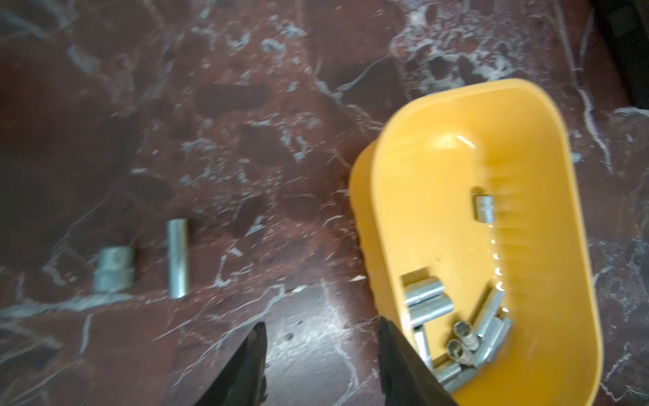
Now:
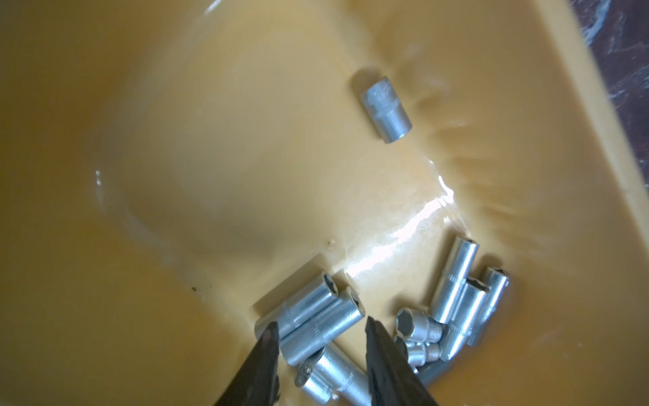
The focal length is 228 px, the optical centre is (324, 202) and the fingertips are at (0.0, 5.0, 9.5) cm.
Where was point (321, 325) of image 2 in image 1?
[431, 306]
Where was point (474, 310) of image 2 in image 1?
[496, 335]
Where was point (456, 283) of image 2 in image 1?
[491, 314]
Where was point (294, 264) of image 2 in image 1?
[420, 264]
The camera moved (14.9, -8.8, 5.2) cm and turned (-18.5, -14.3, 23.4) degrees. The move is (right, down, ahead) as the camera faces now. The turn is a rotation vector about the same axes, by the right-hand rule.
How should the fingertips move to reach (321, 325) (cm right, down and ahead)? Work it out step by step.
Same point in image 1: (431, 306)
Lens distortion: small
Corrected for the turn = (431, 306) rotated by (18.5, 14.3, -23.4) degrees = (523, 171)
Disparity in x = 523 − 321 = 202 px
Pixels from centre = 523 − 324 = 199 px
Depth = (focal length × move right − pixels from centre × move ahead) / disparity = (228 × 14.9 − 199 × 5.2) / 202 = (3397.2 − 1034.8) / 202 = 2362.4 / 202 = 11.7 cm
Right of the camera ≈ -0.1 cm
Down from the camera ≈ 5.9 cm
From the fingertips = (right, down, depth) − fingertips = (-0.1, 5.9, 11.7) − (0.0, 5.0, 9.5) = (-0.1, 0.9, 2.2) cm
Would the fingertips close on that exact spot? no
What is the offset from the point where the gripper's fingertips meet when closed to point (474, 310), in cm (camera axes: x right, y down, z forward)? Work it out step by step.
Same point in image 1: (496, 335)
Lens distortion: small
Corrected for the turn = (496, 335) rotated by (18.5, 14.3, -23.4) degrees = (619, 172)
Disparity in x = 619 − 474 = 145 px
Pixels from centre = 619 − 324 = 295 px
Depth = (focal length × move right − pixels from centre × move ahead) / disparity = (228 × 14.9 − 295 × 5.2) / 145 = (3397.2 − 1534) / 145 = 1863.2 / 145 = 12.8 cm
Right of the camera ≈ 8.4 cm
Down from the camera ≈ 5.7 cm
From the fingertips = (right, down, depth) − fingertips = (8.4, 5.7, 12.8) − (0.0, 5.0, 9.5) = (8.4, 0.7, 3.3) cm
Would the fingertips close on that exact spot? no
